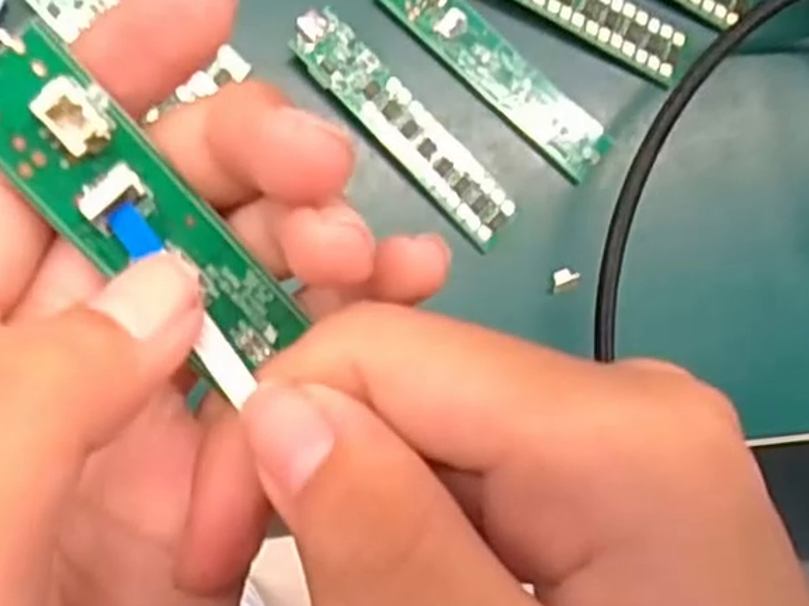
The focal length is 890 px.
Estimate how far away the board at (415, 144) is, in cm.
26.4
